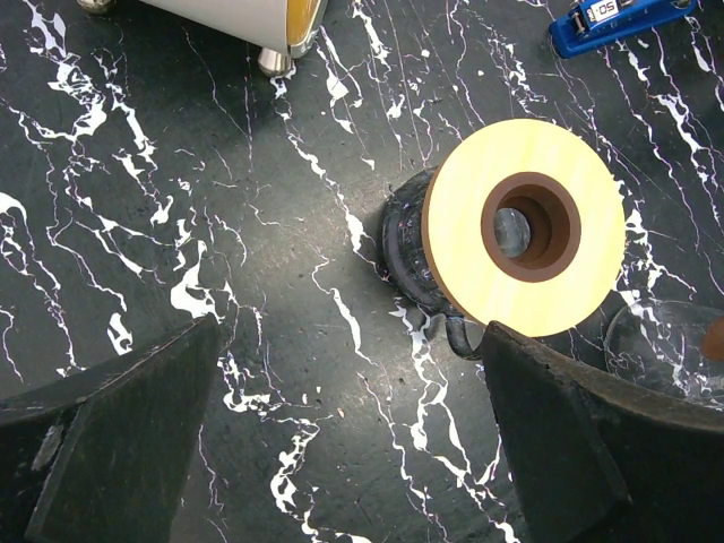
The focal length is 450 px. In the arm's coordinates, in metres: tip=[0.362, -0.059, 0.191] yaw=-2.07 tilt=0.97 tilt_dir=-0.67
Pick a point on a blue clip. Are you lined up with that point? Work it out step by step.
Blue clip: at (594, 23)
Where the gripper would land if lowered straight down: (296, 318)
Offset right in the image: about 0.226 m
Offset up in the image: about 0.230 m
Image right, in the arm's axes = (cos(yaw), sin(yaw)) = (cos(-2.07), sin(-2.07)) = (-0.479, -0.878)
Image up, in the arm's axes = (-sin(yaw), cos(yaw)) = (0.878, -0.479)
Move = offset right * image right + offset up * image up = 0.226 * (-0.479, -0.878) + 0.230 * (0.878, -0.479) = (0.094, -0.309) m
New position = tip + move = (0.362, -0.059) + (0.094, -0.309) = (0.456, -0.368) m
Distance to move = sqrt(0.094^2 + (-0.309)^2) = 0.323 m
Lined up (within 0.02 m)? 0.323 >= 0.02, so no
